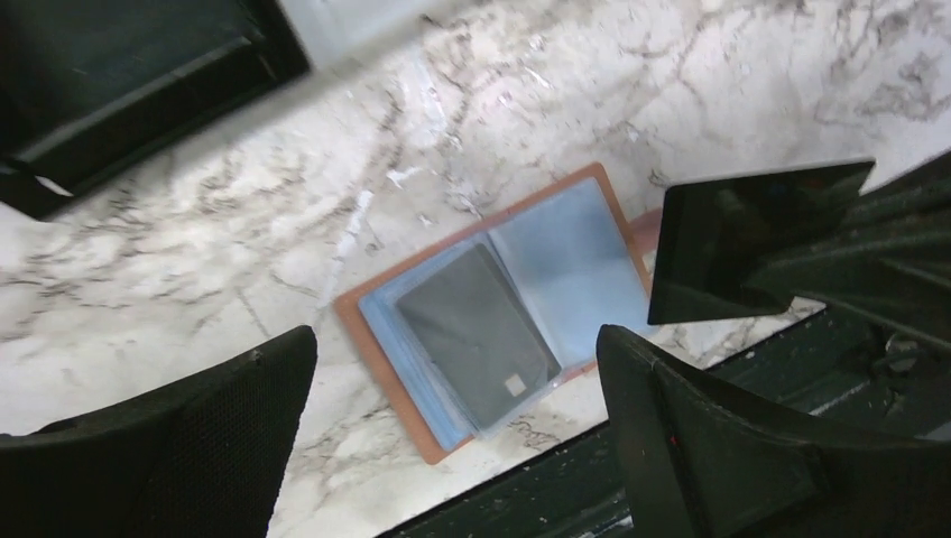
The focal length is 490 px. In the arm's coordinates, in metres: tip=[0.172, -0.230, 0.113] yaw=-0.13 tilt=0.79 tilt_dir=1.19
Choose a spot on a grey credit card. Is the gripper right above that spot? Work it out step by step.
Grey credit card: at (477, 337)
Spot straight below the gripper: (416, 291)
Gap right in the picture ≈ 0.032 m
Gap up in the picture ≈ -0.026 m
Picture right, in the arm's axes = (cos(yaw), sin(yaw)) = (cos(-0.13), sin(-0.13)) = (0.992, -0.130)
Picture up, in the arm's axes = (-sin(yaw), cos(yaw)) = (0.130, 0.992)
Move = gap right × picture right + gap up × picture up = 0.032 × (0.992, -0.130) + (-0.026) × (0.130, 0.992) = (0.028, -0.030) m
Target = tip + move = (0.172, -0.230) + (0.028, -0.030) = (0.200, -0.260) m
Length of the move = √(0.028² + (-0.030)²) = 0.041 m
Lined up (within 0.02 m)? 0.041 ≥ 0.02, so no
